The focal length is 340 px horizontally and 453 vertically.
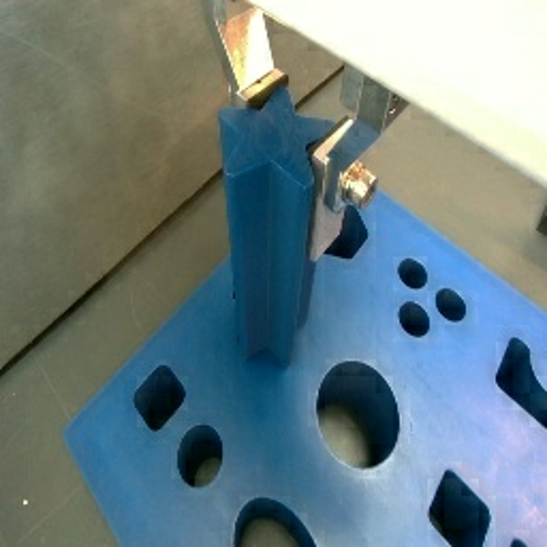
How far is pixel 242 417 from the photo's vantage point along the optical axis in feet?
0.575

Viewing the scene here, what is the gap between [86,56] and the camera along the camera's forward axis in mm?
256

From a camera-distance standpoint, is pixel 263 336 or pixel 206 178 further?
pixel 206 178

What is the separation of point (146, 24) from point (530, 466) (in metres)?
0.348

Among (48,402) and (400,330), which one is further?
(48,402)

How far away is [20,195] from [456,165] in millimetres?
391

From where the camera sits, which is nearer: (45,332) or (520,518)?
(520,518)

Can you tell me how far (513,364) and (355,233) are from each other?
11.7 centimetres

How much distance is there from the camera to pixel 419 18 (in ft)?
0.223

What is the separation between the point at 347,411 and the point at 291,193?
146 mm

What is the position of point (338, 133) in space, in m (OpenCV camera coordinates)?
(0.025, -0.037, 0.117)

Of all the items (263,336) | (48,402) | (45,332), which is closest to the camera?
(263,336)

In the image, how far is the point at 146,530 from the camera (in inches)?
5.94

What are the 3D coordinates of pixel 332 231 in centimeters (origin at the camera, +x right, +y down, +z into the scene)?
(2.7, -1.4, 14.0)

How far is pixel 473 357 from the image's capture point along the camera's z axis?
0.191 metres

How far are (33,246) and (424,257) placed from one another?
276 millimetres

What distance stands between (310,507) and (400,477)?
0.150 feet

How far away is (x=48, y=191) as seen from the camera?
245 millimetres

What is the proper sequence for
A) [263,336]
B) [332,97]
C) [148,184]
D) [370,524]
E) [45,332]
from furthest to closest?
[332,97], [148,184], [45,332], [263,336], [370,524]

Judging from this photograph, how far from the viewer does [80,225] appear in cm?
25.8

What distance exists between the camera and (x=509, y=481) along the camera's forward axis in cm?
16.2

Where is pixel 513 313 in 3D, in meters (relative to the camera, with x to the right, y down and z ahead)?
(0.153, 0.017, 0.205)

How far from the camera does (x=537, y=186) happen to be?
33.2cm
